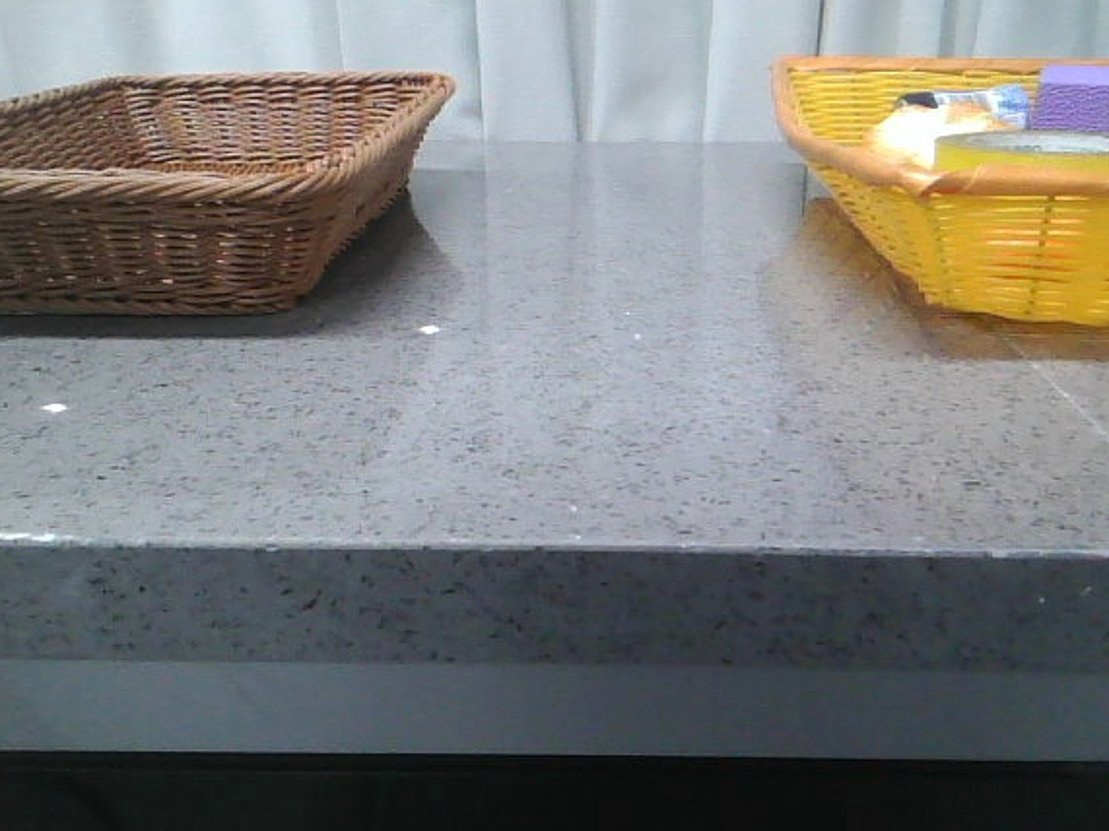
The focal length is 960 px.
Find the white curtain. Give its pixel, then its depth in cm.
(533, 43), 79.9 cm
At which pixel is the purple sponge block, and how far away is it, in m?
(1063, 98), 0.592 m
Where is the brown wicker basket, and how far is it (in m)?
(119, 193), 0.352 m
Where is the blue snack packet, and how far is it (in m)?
(1007, 105), 0.634 m
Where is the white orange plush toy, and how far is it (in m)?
(907, 132), 0.583 m
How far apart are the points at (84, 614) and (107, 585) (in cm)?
1.2
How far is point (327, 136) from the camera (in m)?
0.661
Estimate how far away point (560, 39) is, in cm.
80.3
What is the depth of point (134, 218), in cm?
36.2
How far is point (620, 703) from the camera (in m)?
0.295
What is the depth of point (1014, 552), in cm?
25.0
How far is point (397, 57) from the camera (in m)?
0.812
